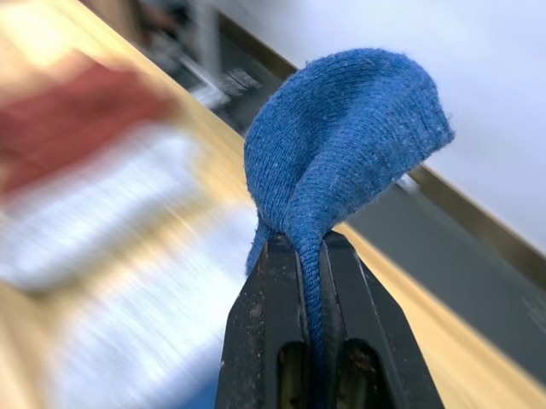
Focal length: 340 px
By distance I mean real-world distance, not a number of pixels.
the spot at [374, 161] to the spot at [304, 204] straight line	0.023 m
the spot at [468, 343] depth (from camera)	0.252 m
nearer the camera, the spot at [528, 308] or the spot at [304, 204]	the spot at [304, 204]
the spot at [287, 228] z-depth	0.091 m
